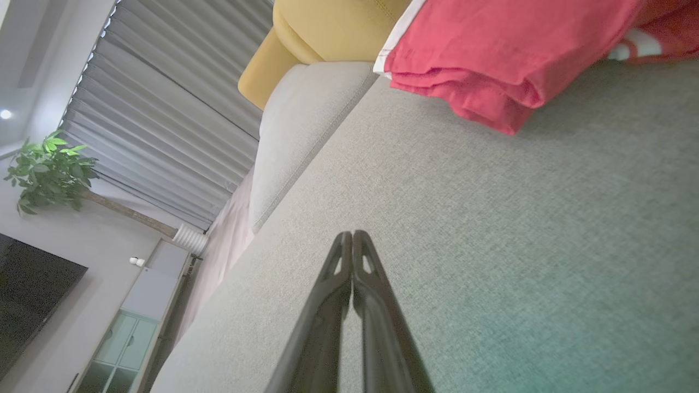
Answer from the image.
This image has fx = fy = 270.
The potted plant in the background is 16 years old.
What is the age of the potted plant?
16 years
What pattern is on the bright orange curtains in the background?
The curtains are not orange; they are plain grey and hang in vertical folds.
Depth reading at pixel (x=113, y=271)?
That's 2.60 m.
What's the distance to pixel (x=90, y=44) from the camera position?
2.65 m or so.
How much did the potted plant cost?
Can't tell from the photo.
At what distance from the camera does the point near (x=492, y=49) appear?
Roughly 0.13 m.
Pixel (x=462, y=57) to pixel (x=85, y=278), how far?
My estimate is 3.37 m.
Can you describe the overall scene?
This is a tilted view of a living room, seen from across a grey upholstered seat with yellow cushioning and a folded red cloth on it. Dark gripper fingers reach in from the bottom edge. In the background are a leafy potted plant, long grey curtains and a dark screen on a pale wall.
